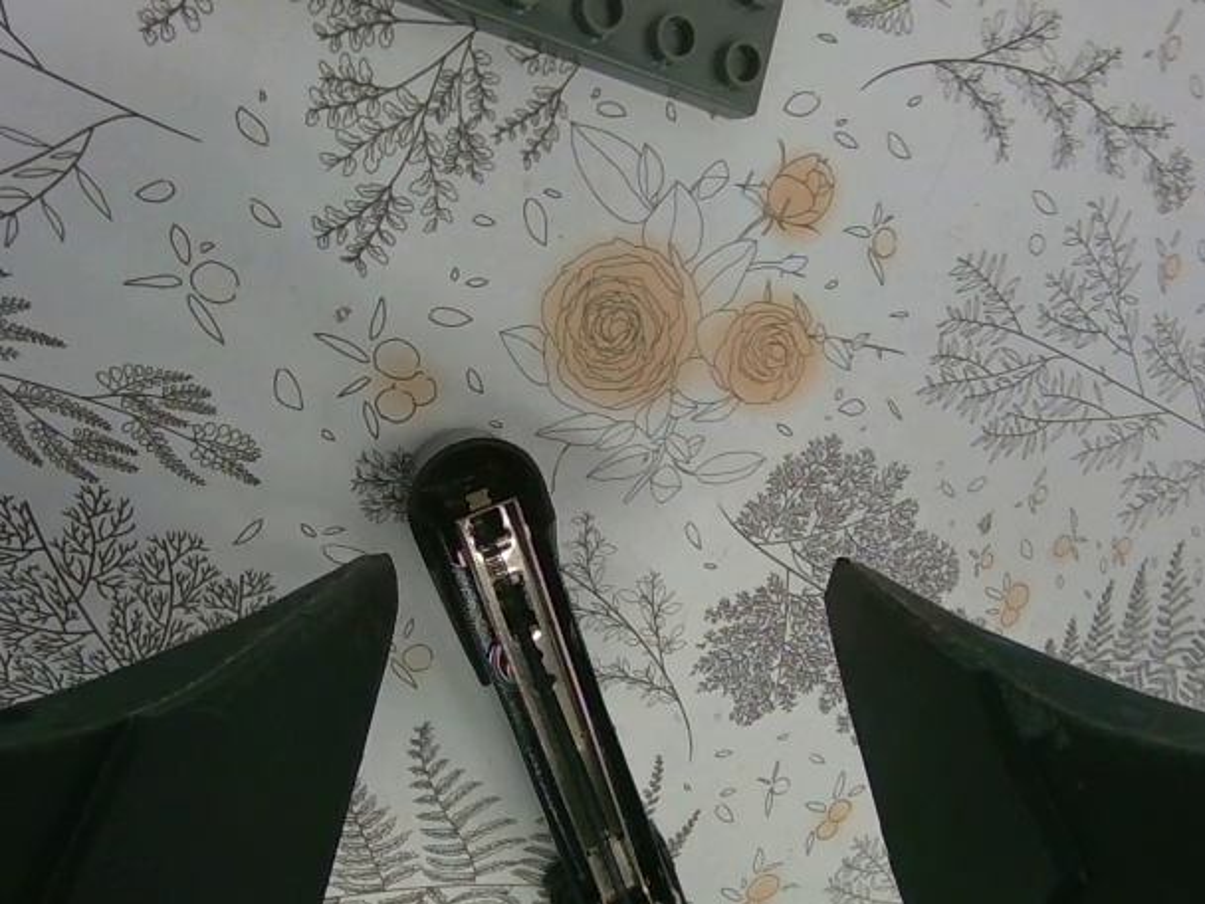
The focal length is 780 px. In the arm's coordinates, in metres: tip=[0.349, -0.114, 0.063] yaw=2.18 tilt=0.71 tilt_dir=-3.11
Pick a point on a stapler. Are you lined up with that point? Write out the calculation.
Stapler: at (482, 514)
Spot straight below the gripper: (572, 542)
Gap right in the image ≈ -0.019 m
Gap up in the image ≈ 0.008 m
Image right, in the arm's axes = (cos(yaw), sin(yaw)) = (cos(2.18), sin(2.18)) = (-0.572, 0.820)
Image up, in the arm's axes = (-sin(yaw), cos(yaw)) = (-0.820, -0.572)
Move = gap right · image right + gap up · image up = -0.019 · (-0.572, 0.820) + 0.008 · (-0.820, -0.572) = (0.004, -0.020) m
Target = tip + move = (0.349, -0.114) + (0.004, -0.020) = (0.353, -0.134) m
Distance to move = √(0.004² + (-0.020)²) = 0.02040 m
Lined up (within 0.02 m)? 0.02040 ≥ 0.02, so no
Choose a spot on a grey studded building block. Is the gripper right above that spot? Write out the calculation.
Grey studded building block: at (694, 50)
Spot straight below the gripper: (572, 542)
Gap right in the image ≈ 0.030 m
Gap up in the image ≈ 0.100 m
Image right, in the arm's axes = (cos(yaw), sin(yaw)) = (cos(2.18), sin(2.18)) = (-0.572, 0.820)
Image up, in the arm's axes = (-sin(yaw), cos(yaw)) = (-0.820, -0.572)
Move = gap right · image right + gap up · image up = 0.030 · (-0.572, 0.820) + 0.100 · (-0.820, -0.572) = (-0.099, -0.033) m
Target = tip + move = (0.349, -0.114) + (-0.099, -0.033) = (0.250, -0.147) m
Distance to move = √((-0.099)² + (-0.033)²) = 0.104 m
Lined up (within 0.02 m)? 0.104 ≥ 0.02, so no
